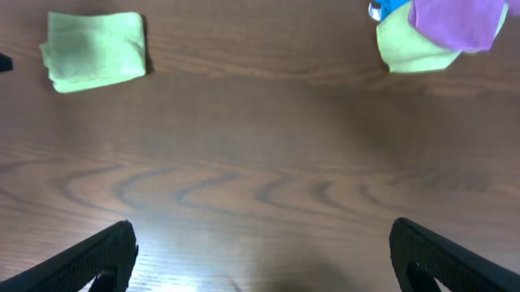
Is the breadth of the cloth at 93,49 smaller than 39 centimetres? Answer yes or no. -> Yes
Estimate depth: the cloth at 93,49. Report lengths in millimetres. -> Roughly 443 millimetres
